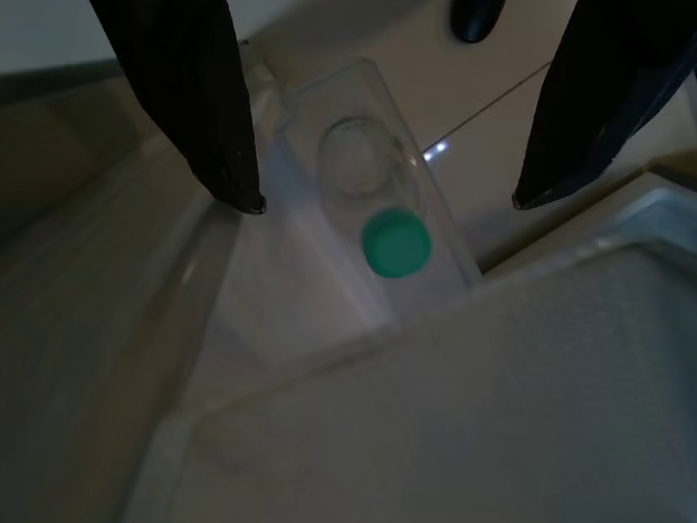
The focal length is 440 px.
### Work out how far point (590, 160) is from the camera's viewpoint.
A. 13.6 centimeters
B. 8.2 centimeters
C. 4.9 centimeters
B.

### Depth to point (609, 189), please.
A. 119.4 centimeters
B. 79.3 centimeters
B.

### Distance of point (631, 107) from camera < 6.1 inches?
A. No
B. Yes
B.

